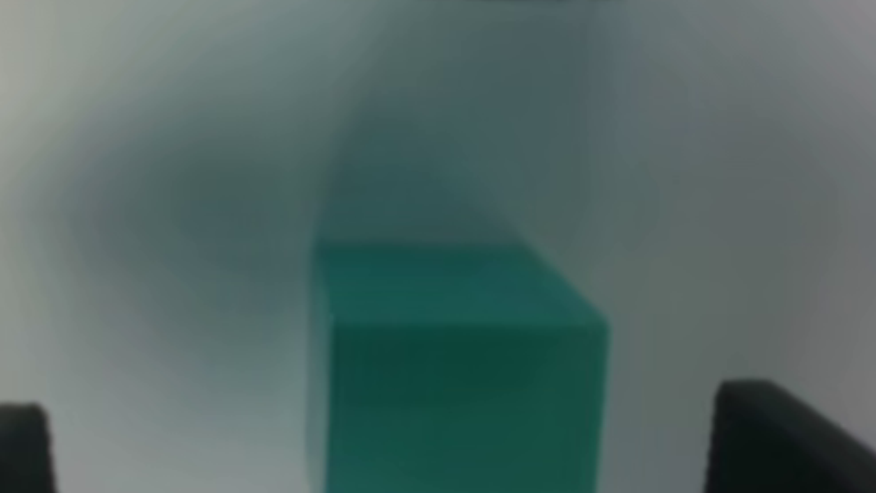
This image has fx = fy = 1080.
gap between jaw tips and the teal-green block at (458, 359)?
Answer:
3 centimetres from the fingertips.
